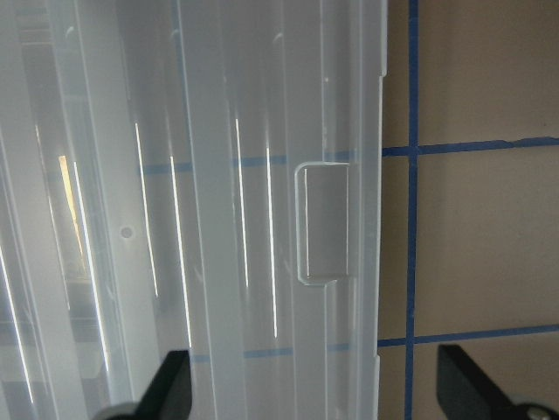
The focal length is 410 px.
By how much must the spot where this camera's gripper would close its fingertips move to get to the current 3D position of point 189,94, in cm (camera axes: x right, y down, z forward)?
(-10.8, -18.0, 26.8)

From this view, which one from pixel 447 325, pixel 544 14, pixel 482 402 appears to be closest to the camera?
pixel 482 402

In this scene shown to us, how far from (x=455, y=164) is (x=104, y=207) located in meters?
0.395

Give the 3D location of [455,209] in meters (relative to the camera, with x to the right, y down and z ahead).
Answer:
(0.202, -0.001, 0.472)

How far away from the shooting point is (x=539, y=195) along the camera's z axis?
47.2cm

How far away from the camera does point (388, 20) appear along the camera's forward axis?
1.373 ft

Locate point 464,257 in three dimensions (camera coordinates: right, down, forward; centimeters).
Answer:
(21.9, 5.7, 48.7)

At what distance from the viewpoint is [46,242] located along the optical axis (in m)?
0.454

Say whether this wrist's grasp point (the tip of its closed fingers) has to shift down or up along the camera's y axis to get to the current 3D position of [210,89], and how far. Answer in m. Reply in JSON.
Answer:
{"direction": "up", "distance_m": 0.184}

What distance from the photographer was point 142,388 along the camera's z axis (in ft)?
1.642

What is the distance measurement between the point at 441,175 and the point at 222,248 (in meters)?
0.264

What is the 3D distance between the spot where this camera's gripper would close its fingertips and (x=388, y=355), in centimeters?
39.6

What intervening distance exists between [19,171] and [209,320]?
26.7 cm

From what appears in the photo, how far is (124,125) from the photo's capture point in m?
0.431

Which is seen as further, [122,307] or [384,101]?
[122,307]

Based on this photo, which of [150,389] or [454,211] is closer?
[150,389]

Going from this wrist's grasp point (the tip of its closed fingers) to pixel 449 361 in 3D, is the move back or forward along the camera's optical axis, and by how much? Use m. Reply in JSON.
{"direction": "back", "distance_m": 0.026}

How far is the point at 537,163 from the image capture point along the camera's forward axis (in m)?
0.463

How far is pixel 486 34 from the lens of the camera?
1.401 feet

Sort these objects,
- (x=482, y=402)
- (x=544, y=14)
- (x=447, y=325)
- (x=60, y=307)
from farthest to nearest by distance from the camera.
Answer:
(x=447, y=325) → (x=60, y=307) → (x=544, y=14) → (x=482, y=402)

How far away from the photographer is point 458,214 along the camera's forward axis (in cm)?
47.3

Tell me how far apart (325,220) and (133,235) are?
0.716 ft

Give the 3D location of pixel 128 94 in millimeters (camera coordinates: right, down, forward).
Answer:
(-159, -120, 424)

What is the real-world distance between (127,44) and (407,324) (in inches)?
17.74

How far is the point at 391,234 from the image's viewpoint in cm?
47.6

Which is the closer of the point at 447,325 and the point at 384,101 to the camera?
the point at 384,101

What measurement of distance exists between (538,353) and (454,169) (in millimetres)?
277
